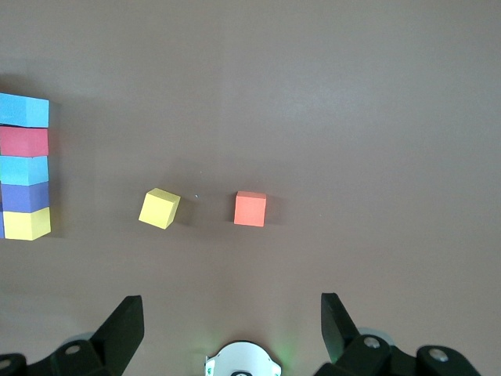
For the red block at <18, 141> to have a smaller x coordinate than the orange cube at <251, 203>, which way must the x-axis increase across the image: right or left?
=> right
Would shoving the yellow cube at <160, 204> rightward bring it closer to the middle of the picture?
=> yes
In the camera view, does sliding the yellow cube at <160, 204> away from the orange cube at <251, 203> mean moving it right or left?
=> left
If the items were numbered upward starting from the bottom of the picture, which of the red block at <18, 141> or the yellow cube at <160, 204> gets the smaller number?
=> the yellow cube
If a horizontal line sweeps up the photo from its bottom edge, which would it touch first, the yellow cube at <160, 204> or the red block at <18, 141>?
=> the yellow cube
